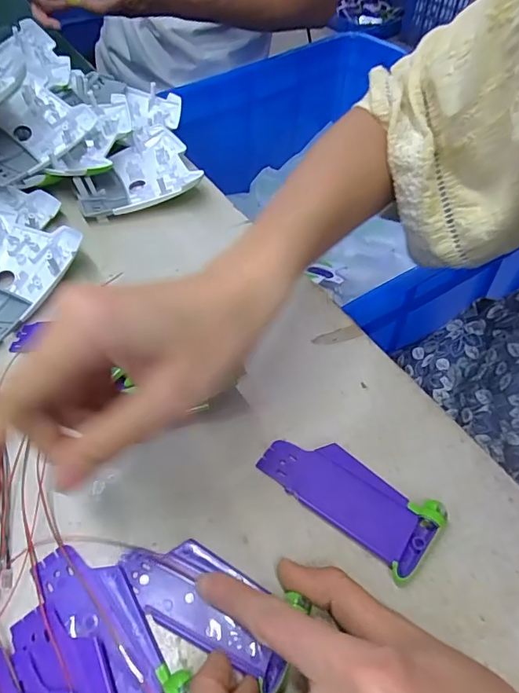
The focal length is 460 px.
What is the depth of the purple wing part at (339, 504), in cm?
24.3
